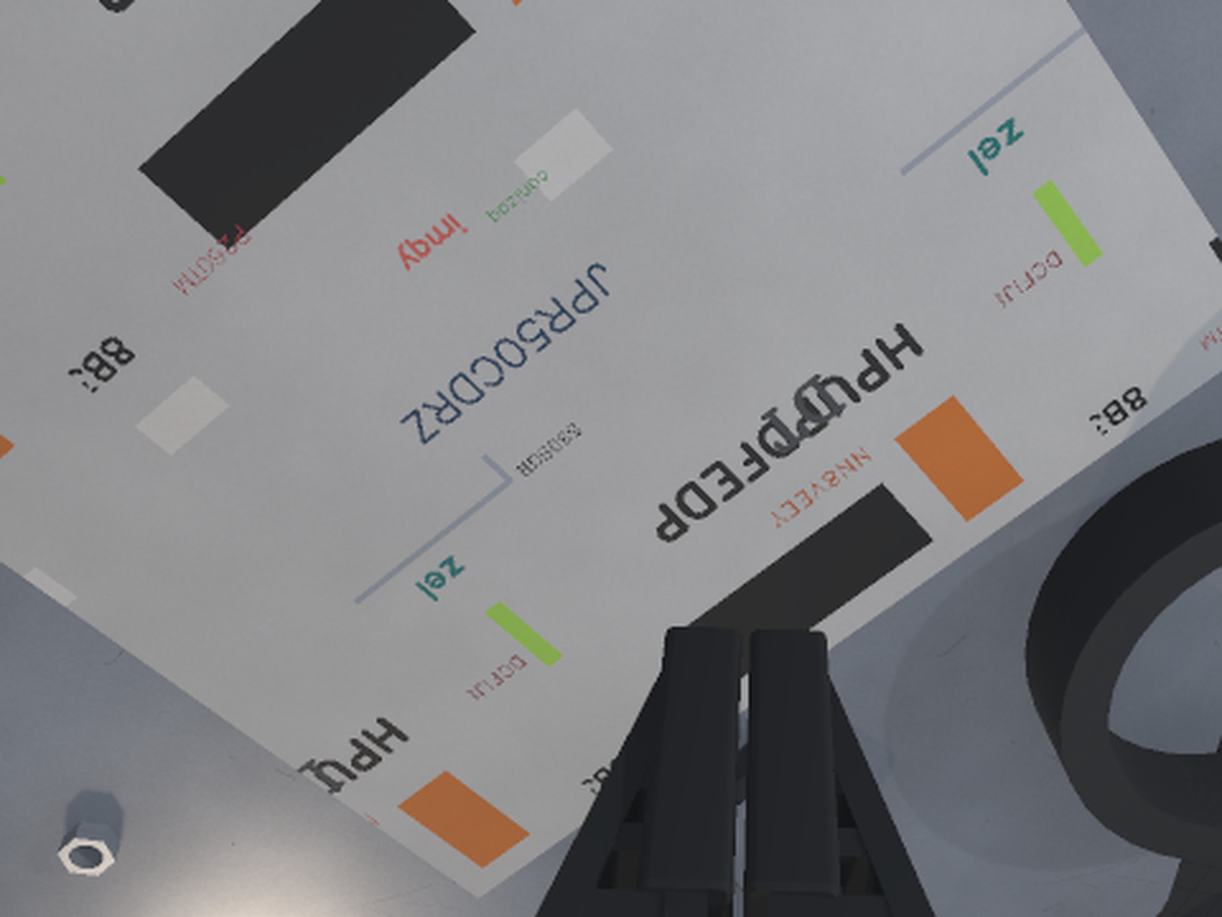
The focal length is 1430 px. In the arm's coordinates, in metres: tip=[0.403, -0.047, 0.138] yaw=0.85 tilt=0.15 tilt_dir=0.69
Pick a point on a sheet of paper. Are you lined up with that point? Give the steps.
Sheet of paper: pixel (535, 347)
Spot straight below the gripper: (657, 253)
Offset right in the picture ≈ -0.022 m
Offset up in the picture ≈ -0.018 m
Picture right, in the arm's axes = (cos(yaw), sin(yaw)) = (cos(0.85), sin(0.85)) = (0.660, 0.751)
Picture up, in the arm's axes = (-sin(yaw), cos(yaw)) = (-0.751, 0.660)
Move = offset right × picture right + offset up × picture up = -0.022 × (0.660, 0.751) + (-0.018) × (-0.751, 0.660) = (-0.001, -0.028) m
New position = tip + move = (0.403, -0.047) + (-0.001, -0.028) = (0.402, -0.075) m
Distance to move = √((-0.001)² + (-0.028)²) = 0.028 m
Lined up (within 0.02 m)? 0.028 ≥ 0.02, so no
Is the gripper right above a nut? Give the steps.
Nut: pixel (82, 857)
Spot straight below the gripper: (657, 253)
Offset right in the picture ≈ -0.120 m
Offset up in the picture ≈ -0.130 m
Picture right, in the arm's axes = (cos(yaw), sin(yaw)) = (cos(0.85), sin(0.85)) = (0.660, 0.751)
Picture up, in the arm's axes = (-sin(yaw), cos(yaw)) = (-0.751, 0.660)
Move = offset right × picture right + offset up × picture up = -0.120 × (0.660, 0.751) + (-0.130) × (-0.751, 0.660) = (0.018, -0.176) m
New position = tip + move = (0.403, -0.047) + (0.018, -0.176) = (0.421, -0.223) m
Distance to move = √(0.018² + (-0.176)²) = 0.177 m
Lined up (within 0.02 m)? 0.177 ≥ 0.02, so no
